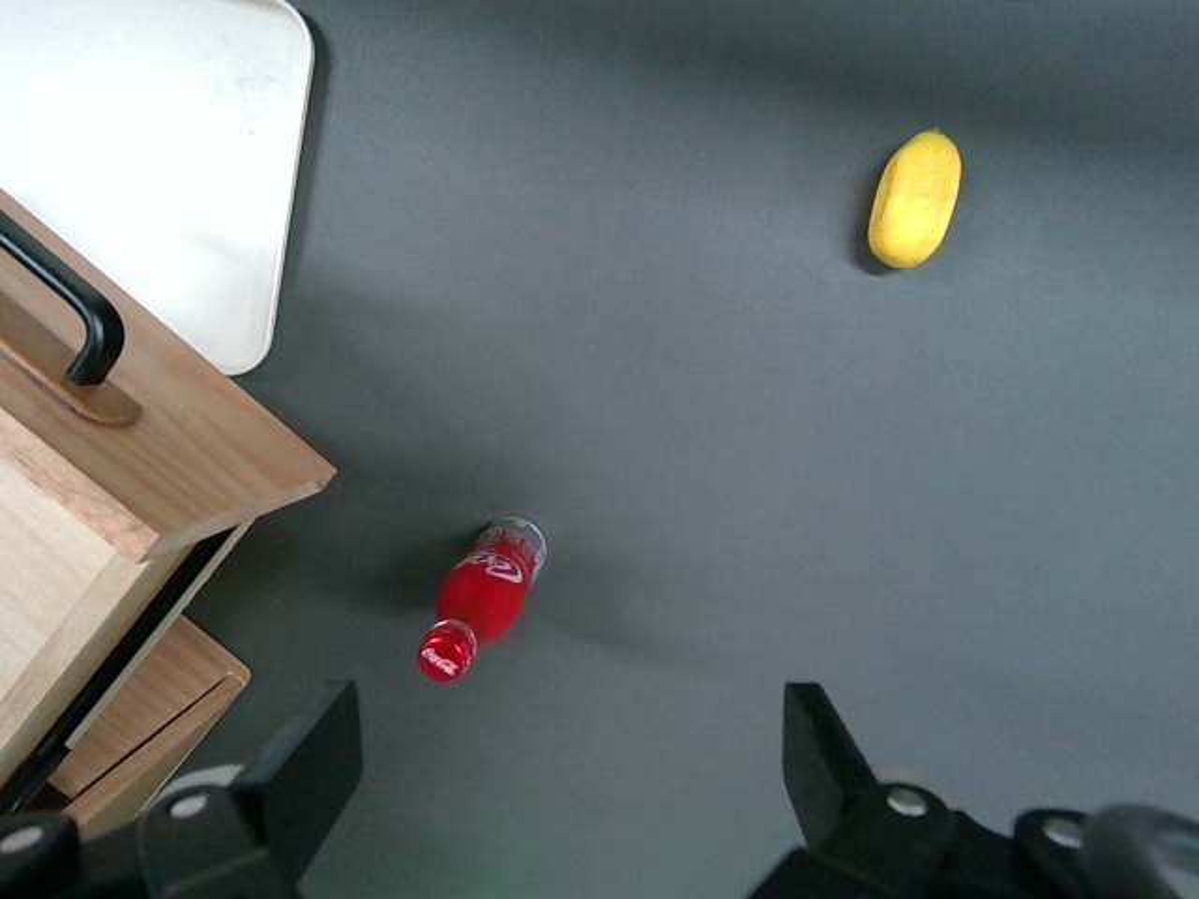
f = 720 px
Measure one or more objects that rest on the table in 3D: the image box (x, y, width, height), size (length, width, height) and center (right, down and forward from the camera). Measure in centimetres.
1. red coca-cola bottle: [418, 517, 127, 165]; [4.7, 4.0, 19.2]; [-6.9, 8.4, 47.6] cm

